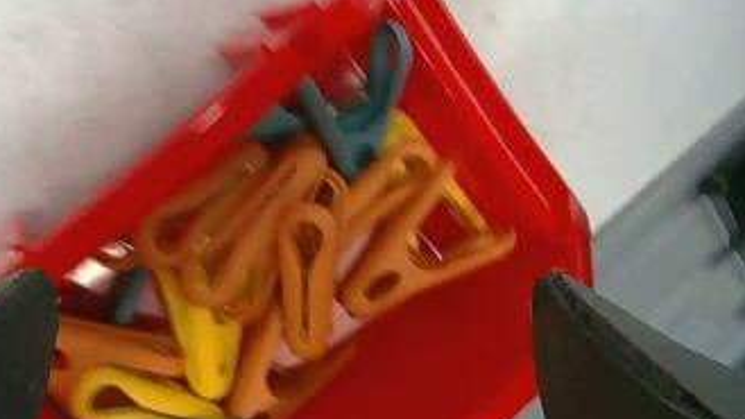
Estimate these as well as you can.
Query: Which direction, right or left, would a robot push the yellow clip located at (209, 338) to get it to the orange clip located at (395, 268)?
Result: right
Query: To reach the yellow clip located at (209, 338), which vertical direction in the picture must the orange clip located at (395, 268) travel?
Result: down
